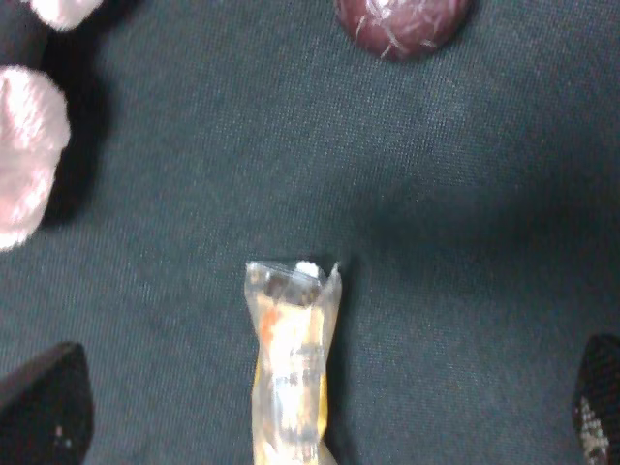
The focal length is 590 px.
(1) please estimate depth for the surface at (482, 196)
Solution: The camera is 297 mm from the surface at (482, 196).
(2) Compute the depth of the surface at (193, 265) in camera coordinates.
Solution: The camera is 292 mm from the surface at (193, 265).
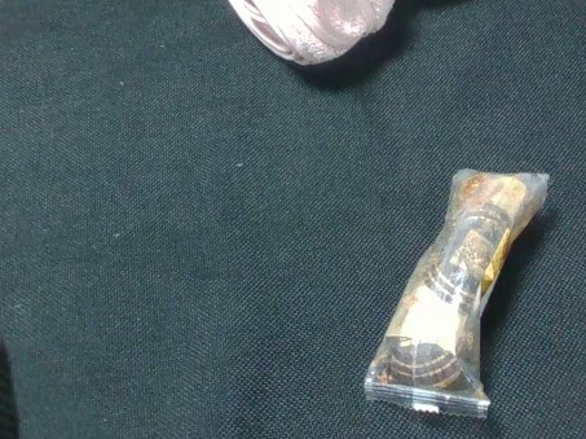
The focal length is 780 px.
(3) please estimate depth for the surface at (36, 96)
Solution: The camera is 449 mm from the surface at (36, 96).
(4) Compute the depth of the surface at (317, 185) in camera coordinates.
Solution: The camera is 420 mm from the surface at (317, 185).
